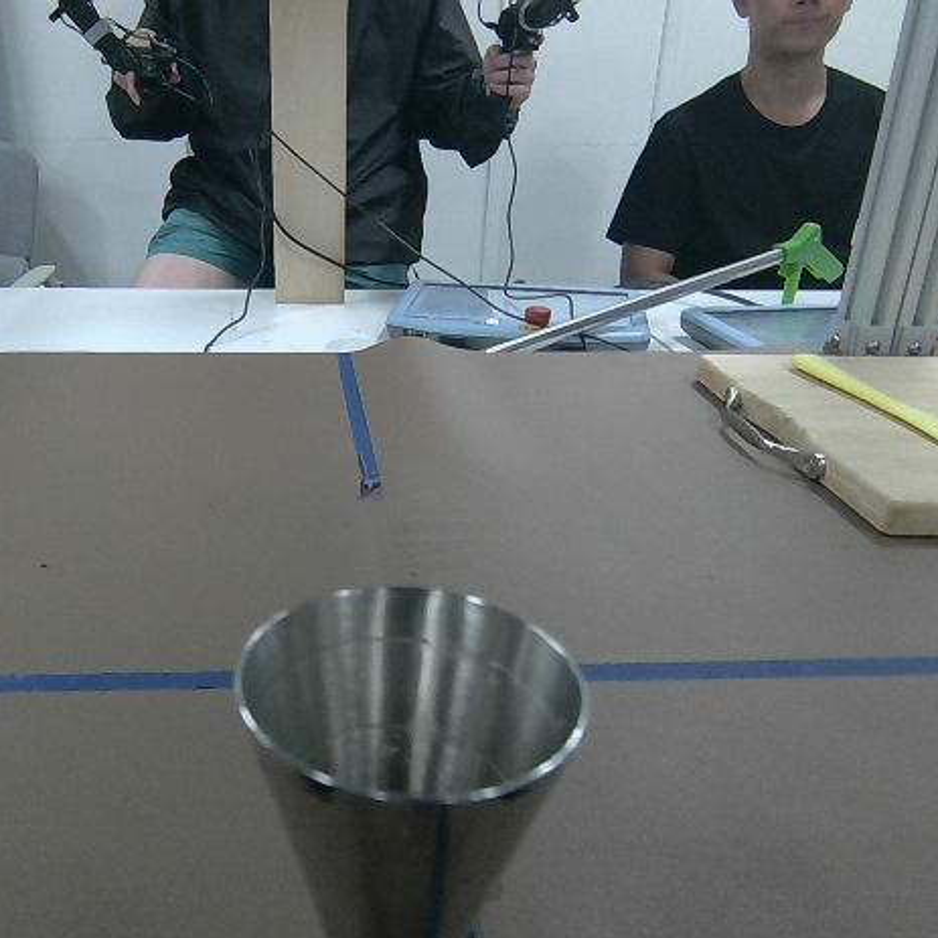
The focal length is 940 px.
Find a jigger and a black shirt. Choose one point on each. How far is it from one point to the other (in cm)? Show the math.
Jigger: pixel (416, 718), depth ≈ 15.2 cm
Black shirt: pixel (728, 181), depth ≈ 163.2 cm
Offset across the image ≈ 87.6 cm
Depth offset = 163.2 - 15.2 = 148.0 cm
Distance = sqrt(offset across the image^2 + depth offset^2) = sqrt(87.6^2 + 148.0^2) = 172.0 cm
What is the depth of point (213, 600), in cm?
37.3
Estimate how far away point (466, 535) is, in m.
0.428
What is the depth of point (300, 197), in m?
1.233
